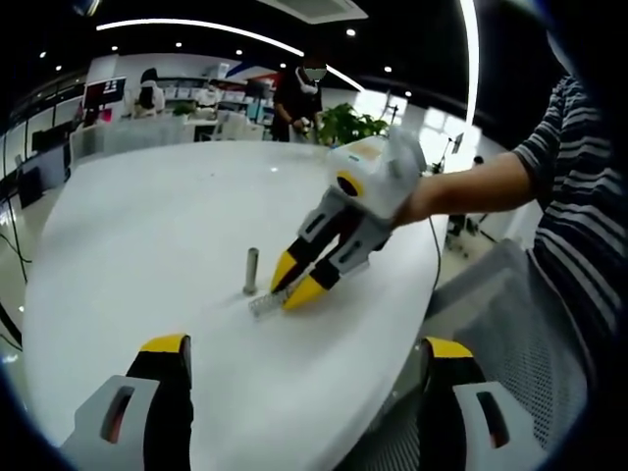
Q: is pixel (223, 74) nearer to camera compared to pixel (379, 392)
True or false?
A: False.
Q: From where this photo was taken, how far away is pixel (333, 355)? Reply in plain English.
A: 18.5 cm, roughly.
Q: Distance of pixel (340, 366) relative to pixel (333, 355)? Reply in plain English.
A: Around 1.4 cm.
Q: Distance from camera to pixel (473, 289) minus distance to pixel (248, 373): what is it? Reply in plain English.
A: 10.4 cm behind.
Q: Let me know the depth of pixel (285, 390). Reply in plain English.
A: 14.5 cm from the camera.
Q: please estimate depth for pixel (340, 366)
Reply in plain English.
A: Close to 17.6 cm.
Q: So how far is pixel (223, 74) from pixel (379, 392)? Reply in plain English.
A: Just about 516.1 cm.
